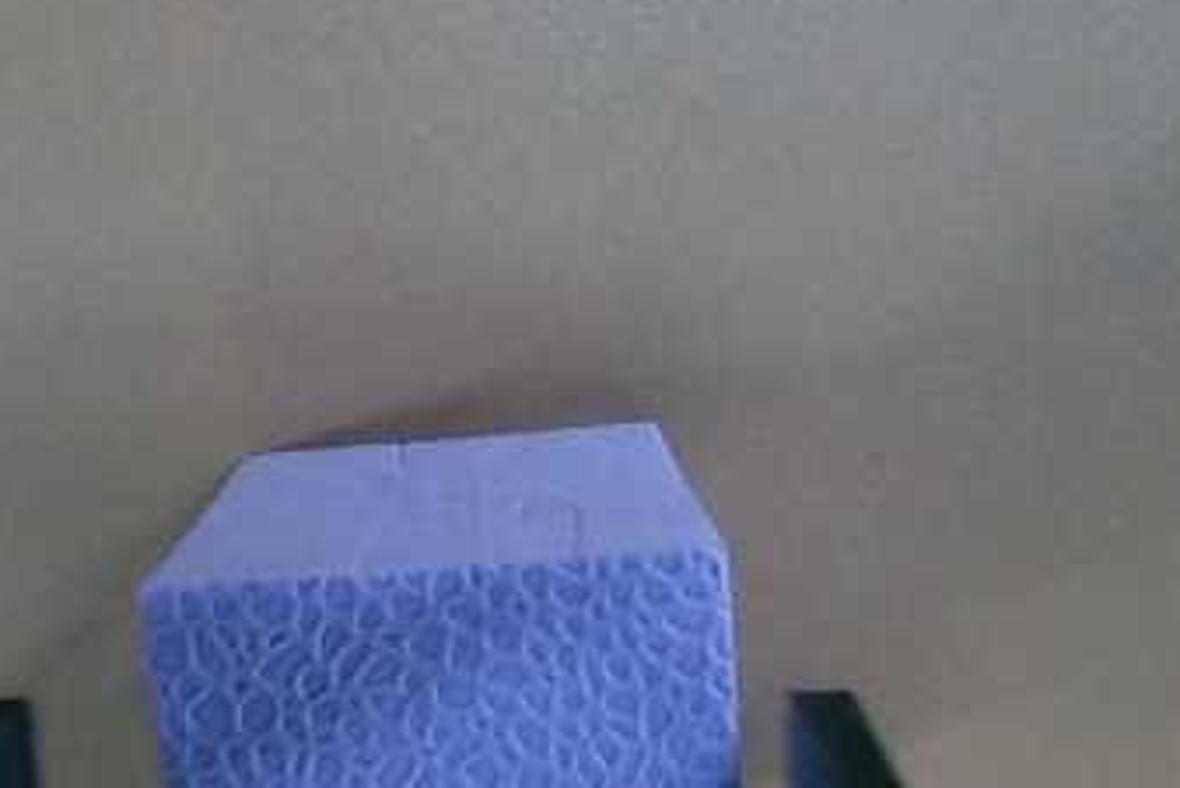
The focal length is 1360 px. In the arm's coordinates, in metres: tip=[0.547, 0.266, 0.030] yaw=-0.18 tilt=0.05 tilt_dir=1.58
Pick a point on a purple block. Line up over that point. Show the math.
Purple block: at (442, 663)
Going straight down, the gripper lands at: (412, 726)
Gap right in the image ≈ 0.005 m
Gap up in the image ≈ 0.018 m
Image right, in the arm's axes = (cos(yaw), sin(yaw)) = (cos(-0.18), sin(-0.18)) = (0.984, -0.179)
Image up, in the arm's axes = (-sin(yaw), cos(yaw)) = (0.179, 0.984)
Move = gap right · image right + gap up · image up = 0.005 · (0.984, -0.179) + 0.018 · (0.179, 0.984) = (0.008, 0.017) m
Goal = tip + move = (0.547, 0.266) + (0.008, 0.017) = (0.555, 0.283) m
Length of the move = √(0.008² + 0.017²) = 0.019 m
Lined up before moving (within 0.02 m)? 0.019 < 0.02, so yes
